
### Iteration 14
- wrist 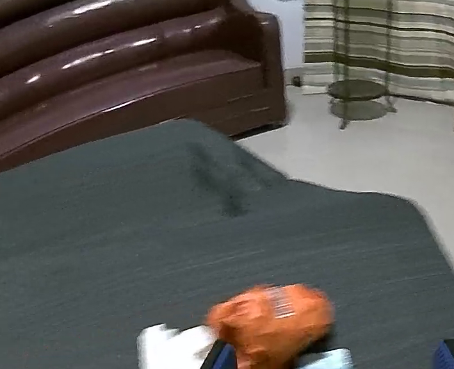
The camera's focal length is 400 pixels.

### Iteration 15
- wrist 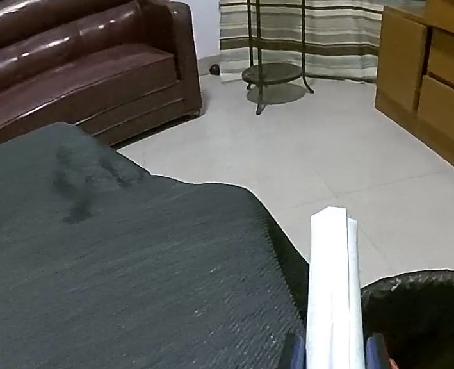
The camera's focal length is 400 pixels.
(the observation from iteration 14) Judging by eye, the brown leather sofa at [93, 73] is 73.2 inches from the camera.
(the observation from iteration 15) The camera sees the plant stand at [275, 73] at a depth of 73.2 inches.
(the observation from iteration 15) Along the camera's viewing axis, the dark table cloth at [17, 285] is 8.6 inches out.
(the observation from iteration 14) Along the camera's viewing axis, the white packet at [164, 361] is 7.0 inches out.
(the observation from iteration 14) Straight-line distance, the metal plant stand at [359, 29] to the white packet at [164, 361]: 79.9 inches.
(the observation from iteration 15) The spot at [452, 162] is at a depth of 49.4 inches.
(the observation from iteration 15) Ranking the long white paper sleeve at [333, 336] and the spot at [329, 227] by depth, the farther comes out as the spot at [329, 227].
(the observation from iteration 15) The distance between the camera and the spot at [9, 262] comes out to 9.5 inches.
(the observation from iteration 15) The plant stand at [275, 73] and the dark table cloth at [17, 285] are 70.0 inches apart.
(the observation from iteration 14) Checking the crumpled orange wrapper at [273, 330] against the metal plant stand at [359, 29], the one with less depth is the crumpled orange wrapper.
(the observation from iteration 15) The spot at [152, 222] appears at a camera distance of 9.7 inches.
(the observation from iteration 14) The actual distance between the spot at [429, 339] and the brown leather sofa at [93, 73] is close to 77.6 inches.
